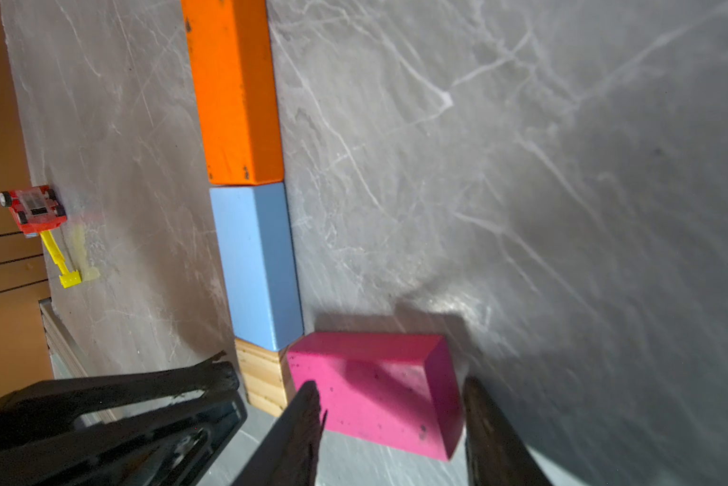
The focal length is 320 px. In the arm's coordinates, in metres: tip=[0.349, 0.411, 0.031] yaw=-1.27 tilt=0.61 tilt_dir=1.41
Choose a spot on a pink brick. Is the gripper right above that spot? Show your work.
Pink brick: at (380, 392)
Going straight down, the gripper lands at: (395, 398)
Error right in the image ≈ -0.004 m
Error up in the image ≈ 0.000 m
Image right, in the arm's axes = (cos(yaw), sin(yaw)) = (cos(-1.27), sin(-1.27)) = (0.296, -0.955)
Image up, in the arm's axes = (-sin(yaw), cos(yaw)) = (0.955, 0.296)
Move = error right * image right + error up * image up = -0.004 * (0.296, -0.955) + 0.000 * (0.955, 0.296) = (-0.001, 0.004) m
New position = tip + move = (0.349, 0.411) + (-0.001, 0.004) = (0.348, 0.415) m
Distance to move = sqrt((-0.001)^2 + 0.004^2) = 0.004 m
Lined up (within 0.02 m)? 0.004 < 0.02, so yes
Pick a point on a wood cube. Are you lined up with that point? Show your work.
Wood cube: at (263, 378)
Going straight down, the gripper lands at: (395, 398)
Error right in the image ≈ -0.063 m
Error up in the image ≈ -0.019 m, ignoring height (the point only appears above the landing spot because of the viewpoint)
Image right, in the arm's axes = (cos(yaw), sin(yaw)) = (cos(-1.27), sin(-1.27)) = (0.296, -0.955)
Image up, in the arm's axes = (-sin(yaw), cos(yaw)) = (0.955, 0.296)
Move = error right * image right + error up * image up = -0.063 * (0.296, -0.955) + (-0.019) * (0.955, 0.296) = (-0.037, 0.055) m
New position = tip + move = (0.349, 0.411) + (-0.037, 0.055) = (0.312, 0.466) m
Distance to move = sqrt((-0.037)^2 + 0.055^2) = 0.066 m
Lined up (within 0.02 m)? 0.066 >= 0.02, so no
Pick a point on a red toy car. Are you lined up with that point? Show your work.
Red toy car: at (33, 207)
Going straight down, the gripper lands at: (395, 398)
Error right in the image ≈ -0.367 m
Error up in the image ≈ 0.018 m
Image right, in the arm's axes = (cos(yaw), sin(yaw)) = (cos(-1.27), sin(-1.27)) = (0.296, -0.955)
Image up, in the arm's axes = (-sin(yaw), cos(yaw)) = (0.955, 0.296)
Move = error right * image right + error up * image up = -0.367 * (0.296, -0.955) + 0.018 * (0.955, 0.296) = (-0.091, 0.356) m
New position = tip + move = (0.349, 0.411) + (-0.091, 0.356) = (0.258, 0.767) m
Distance to move = sqrt((-0.091)^2 + 0.356^2) = 0.367 m
Lined up (within 0.02 m)? 0.367 >= 0.02, so no
